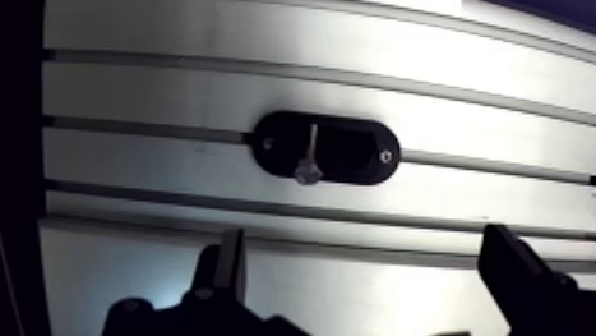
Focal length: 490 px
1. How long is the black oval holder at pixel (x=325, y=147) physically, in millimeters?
112 mm
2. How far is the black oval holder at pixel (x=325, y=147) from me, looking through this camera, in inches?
13.1 in
